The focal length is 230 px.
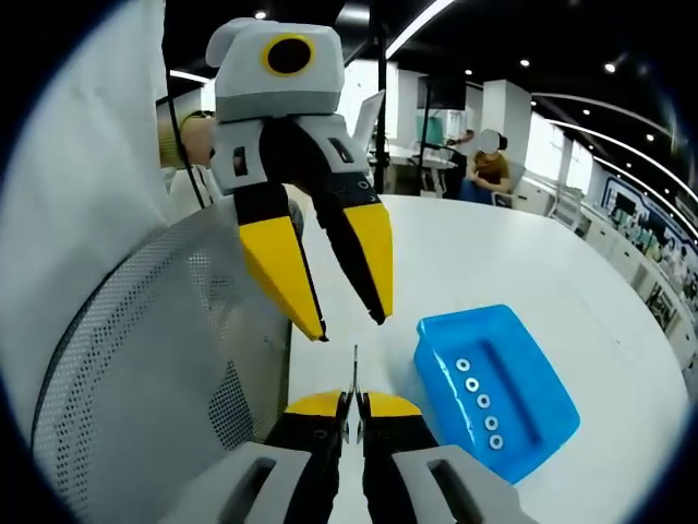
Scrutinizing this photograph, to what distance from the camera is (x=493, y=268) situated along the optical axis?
38.0 cm

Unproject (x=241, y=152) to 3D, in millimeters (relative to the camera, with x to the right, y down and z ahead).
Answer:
(-55, -63, 92)

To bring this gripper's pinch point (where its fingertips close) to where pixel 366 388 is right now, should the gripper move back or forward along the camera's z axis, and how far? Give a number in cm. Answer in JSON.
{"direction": "forward", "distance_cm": 7.6}

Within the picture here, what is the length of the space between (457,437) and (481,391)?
0.246 feet

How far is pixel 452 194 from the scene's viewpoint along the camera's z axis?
2.040 metres

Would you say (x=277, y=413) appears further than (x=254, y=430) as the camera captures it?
Yes

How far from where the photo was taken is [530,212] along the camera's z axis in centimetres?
235.6

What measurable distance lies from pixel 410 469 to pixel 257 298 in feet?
0.775

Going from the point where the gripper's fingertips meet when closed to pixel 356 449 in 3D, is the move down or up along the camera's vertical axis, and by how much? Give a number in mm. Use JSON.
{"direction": "down", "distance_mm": 77}

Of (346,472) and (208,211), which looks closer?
(346,472)

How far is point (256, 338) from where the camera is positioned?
0.744 ft

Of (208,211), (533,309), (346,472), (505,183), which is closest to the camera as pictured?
(346,472)

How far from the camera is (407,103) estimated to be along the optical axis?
3319mm

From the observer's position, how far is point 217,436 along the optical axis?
14.6cm

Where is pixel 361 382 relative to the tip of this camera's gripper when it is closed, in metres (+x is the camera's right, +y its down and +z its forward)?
(0.005, 0.037, 0.080)

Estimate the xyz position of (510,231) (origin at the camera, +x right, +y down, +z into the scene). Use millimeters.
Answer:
(465, -141, 550)

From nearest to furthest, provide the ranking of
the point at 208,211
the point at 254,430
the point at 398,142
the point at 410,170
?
the point at 254,430, the point at 208,211, the point at 410,170, the point at 398,142

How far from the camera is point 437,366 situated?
0.556 ft

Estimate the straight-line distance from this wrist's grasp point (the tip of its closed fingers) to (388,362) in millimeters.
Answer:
107

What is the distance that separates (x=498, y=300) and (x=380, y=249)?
0.311 m

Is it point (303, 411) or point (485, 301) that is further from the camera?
point (485, 301)

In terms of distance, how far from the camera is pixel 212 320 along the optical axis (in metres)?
0.186

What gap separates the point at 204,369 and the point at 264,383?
0.066 meters

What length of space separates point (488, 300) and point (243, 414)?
0.350 metres

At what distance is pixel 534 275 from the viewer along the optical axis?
1.211ft

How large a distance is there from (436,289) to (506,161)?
2.095m

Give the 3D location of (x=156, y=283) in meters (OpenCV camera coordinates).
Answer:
(-0.158, 0.003, 0.136)
